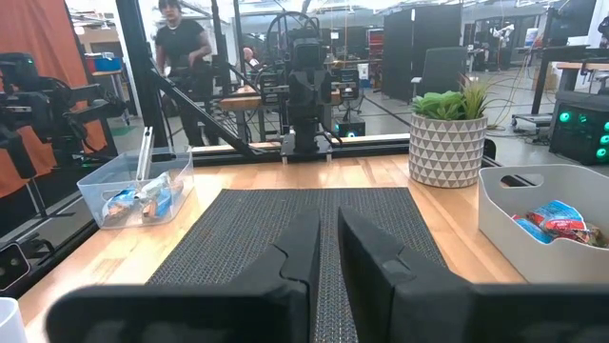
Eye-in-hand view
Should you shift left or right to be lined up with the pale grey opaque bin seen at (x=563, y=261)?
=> Right
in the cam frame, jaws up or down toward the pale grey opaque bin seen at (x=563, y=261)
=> Down
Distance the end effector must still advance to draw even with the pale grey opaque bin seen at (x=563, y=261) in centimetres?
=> Around 13.5 cm
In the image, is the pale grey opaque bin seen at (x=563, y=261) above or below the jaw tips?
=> Below
